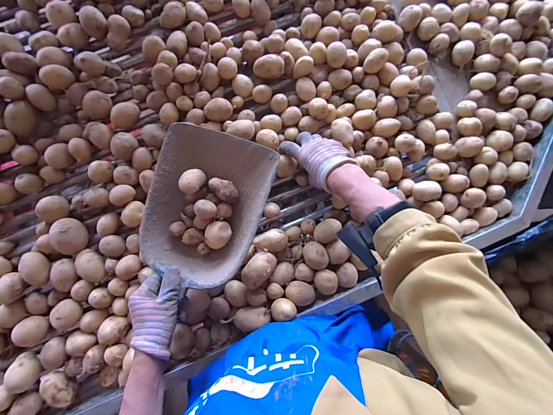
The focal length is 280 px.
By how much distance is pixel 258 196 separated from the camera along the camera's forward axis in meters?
0.446

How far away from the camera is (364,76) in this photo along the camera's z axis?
0.571m

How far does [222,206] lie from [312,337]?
0.243 metres

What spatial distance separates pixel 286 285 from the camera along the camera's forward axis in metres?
0.525

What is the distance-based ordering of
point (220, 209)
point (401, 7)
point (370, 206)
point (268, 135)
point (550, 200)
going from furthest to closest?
point (550, 200) → point (401, 7) → point (268, 135) → point (220, 209) → point (370, 206)

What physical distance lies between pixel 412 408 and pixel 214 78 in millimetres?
577

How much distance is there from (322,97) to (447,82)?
278 mm

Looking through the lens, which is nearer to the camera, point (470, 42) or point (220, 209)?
point (220, 209)

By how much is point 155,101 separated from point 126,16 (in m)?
0.179

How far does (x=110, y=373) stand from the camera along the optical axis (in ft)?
1.634

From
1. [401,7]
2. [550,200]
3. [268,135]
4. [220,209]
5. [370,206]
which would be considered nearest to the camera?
[370,206]

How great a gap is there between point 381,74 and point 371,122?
0.357ft

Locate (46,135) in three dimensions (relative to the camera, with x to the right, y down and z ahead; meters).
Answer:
(-0.456, -0.144, 0.565)

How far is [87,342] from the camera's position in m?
0.502

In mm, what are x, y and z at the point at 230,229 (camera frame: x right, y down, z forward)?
(-75, 35, 463)

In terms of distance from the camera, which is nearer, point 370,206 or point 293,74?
point 370,206

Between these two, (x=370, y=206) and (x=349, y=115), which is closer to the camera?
(x=370, y=206)

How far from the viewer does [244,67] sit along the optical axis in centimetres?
58.5

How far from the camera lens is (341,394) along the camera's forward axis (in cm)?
22.4

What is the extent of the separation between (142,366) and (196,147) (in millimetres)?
322

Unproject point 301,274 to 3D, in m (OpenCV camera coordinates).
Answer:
(0.046, 0.124, 0.526)

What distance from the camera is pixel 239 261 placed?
0.433 meters

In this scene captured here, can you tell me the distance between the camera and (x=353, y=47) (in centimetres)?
59.4
